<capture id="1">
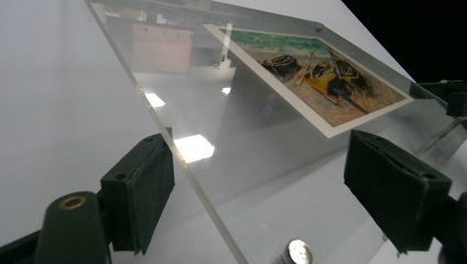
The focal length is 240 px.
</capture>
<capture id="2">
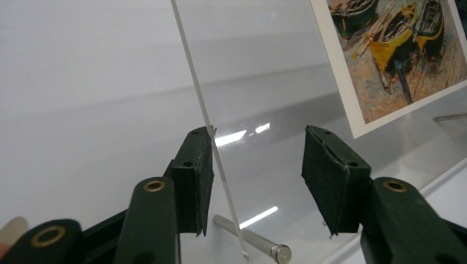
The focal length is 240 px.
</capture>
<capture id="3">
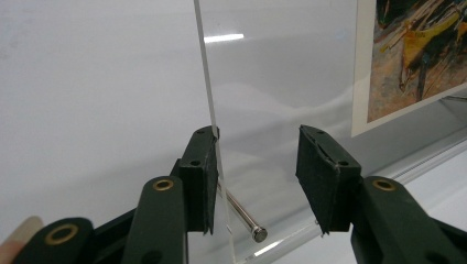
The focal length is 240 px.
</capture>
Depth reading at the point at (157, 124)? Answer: 0.198 metres
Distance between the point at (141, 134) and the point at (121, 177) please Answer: 0.039 metres
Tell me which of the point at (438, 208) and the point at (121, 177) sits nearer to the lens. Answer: The point at (121, 177)
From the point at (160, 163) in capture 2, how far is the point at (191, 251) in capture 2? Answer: 0.067 metres
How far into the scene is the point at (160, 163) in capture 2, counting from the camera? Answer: 0.179 metres
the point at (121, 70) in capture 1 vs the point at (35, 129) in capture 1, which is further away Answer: The point at (121, 70) in capture 1
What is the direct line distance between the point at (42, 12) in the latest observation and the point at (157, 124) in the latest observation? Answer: 0.224 metres
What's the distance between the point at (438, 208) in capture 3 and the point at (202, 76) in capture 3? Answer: 0.236 metres
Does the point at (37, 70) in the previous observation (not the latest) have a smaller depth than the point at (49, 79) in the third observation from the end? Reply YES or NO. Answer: NO
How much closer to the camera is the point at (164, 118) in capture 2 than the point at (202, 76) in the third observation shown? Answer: 0.041 metres
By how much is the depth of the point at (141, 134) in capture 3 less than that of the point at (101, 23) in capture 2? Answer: 0.091 metres
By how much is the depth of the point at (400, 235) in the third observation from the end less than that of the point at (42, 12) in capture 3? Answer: 0.205 metres
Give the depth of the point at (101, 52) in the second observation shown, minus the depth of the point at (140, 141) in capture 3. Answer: 0.062 metres
